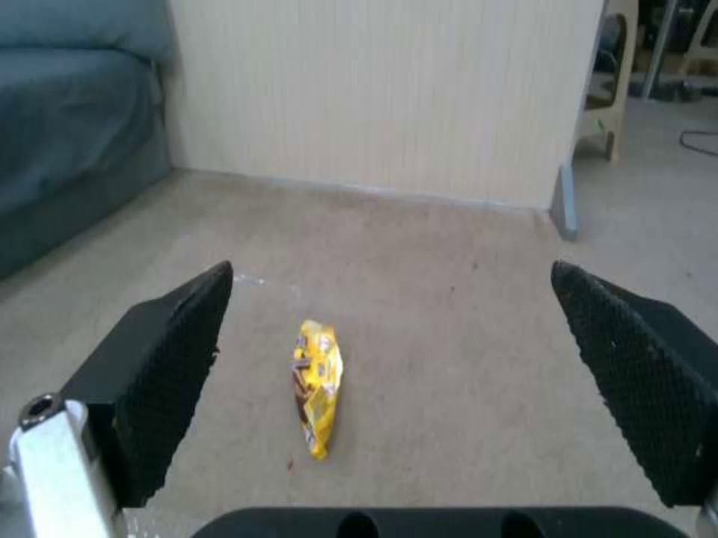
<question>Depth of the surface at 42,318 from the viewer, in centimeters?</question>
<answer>Depth: 70.5 centimeters.</answer>
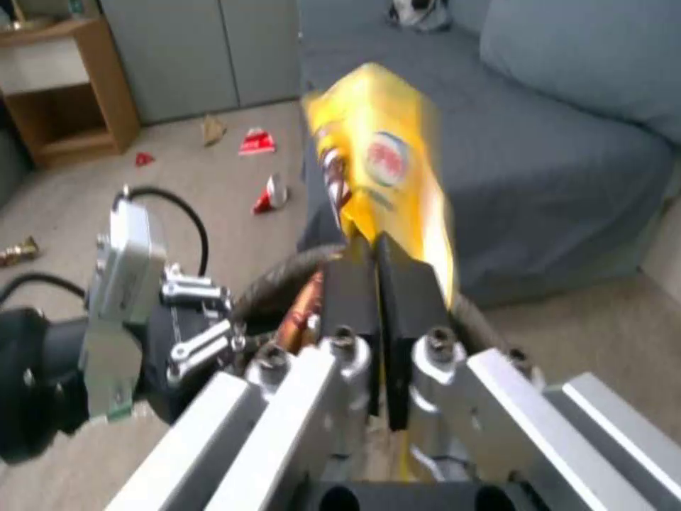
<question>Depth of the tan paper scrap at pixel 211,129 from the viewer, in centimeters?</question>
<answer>Depth: 171.8 centimeters.</answer>
